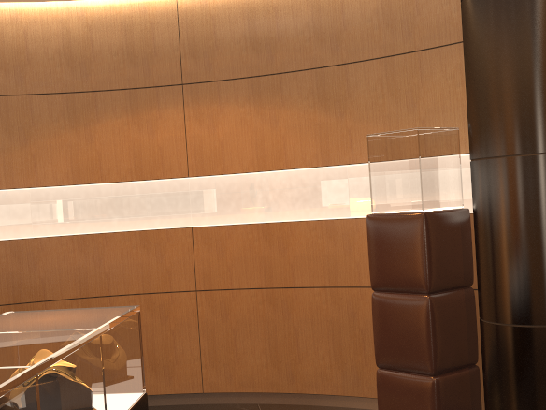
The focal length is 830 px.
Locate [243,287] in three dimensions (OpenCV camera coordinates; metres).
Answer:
(-0.24, 0.66, 6.60)

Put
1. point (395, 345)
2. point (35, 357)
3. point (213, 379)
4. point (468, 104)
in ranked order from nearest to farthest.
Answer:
point (35, 357)
point (468, 104)
point (395, 345)
point (213, 379)

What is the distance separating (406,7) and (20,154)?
3155 mm

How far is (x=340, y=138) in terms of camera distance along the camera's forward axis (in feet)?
20.6

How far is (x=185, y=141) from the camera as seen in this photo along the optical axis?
665cm

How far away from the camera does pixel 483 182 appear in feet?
14.2

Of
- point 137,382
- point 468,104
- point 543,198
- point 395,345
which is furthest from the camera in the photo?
point 395,345

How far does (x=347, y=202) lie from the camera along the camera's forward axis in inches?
248

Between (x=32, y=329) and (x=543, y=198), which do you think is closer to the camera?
(x=32, y=329)

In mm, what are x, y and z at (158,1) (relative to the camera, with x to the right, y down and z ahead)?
(-922, -1636, 6646)

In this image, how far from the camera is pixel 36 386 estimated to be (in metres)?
2.24

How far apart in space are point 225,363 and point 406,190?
237cm

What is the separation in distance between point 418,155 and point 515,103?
0.93m

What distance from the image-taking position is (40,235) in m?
6.54

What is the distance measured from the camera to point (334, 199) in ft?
20.8

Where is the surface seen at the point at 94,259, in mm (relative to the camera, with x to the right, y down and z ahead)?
(-1445, 444, 6631)

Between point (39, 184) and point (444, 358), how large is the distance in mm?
3431

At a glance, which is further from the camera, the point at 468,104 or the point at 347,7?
the point at 347,7

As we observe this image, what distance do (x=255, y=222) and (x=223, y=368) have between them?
3.96 feet

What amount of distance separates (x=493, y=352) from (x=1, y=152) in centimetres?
407

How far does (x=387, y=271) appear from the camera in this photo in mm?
5187

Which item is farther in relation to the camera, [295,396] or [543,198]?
[295,396]

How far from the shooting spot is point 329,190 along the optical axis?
636cm
